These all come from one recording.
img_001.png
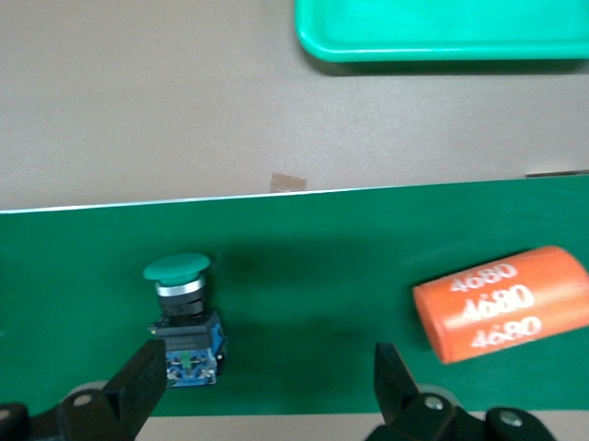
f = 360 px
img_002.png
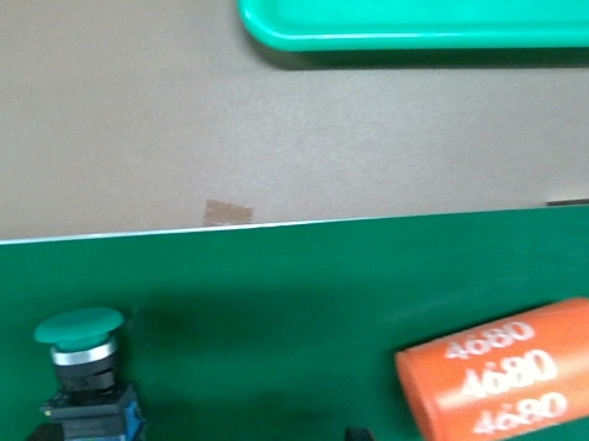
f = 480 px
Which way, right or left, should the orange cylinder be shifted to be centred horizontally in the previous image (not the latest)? left
